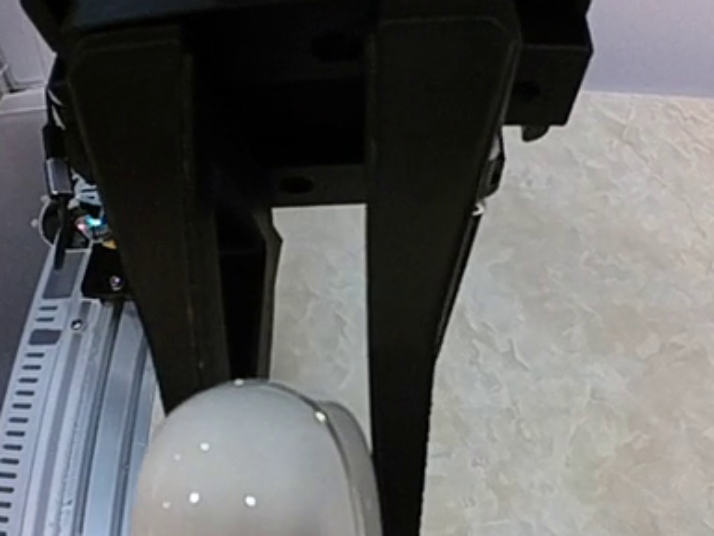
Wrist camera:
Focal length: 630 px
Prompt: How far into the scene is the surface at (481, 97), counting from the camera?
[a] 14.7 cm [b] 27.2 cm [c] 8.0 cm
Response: c

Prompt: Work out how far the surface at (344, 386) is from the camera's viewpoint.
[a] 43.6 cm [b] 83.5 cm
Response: a

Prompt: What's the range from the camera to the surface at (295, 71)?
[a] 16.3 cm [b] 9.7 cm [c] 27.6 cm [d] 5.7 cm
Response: b

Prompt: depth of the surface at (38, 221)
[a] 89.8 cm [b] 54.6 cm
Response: b

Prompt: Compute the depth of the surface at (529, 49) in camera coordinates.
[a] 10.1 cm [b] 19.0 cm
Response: a

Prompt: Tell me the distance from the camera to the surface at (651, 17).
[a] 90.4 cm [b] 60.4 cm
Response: b

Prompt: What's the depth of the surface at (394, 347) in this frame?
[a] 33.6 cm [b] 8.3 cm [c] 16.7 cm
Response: b

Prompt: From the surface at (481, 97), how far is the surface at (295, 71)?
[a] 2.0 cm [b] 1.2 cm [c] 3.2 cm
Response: c

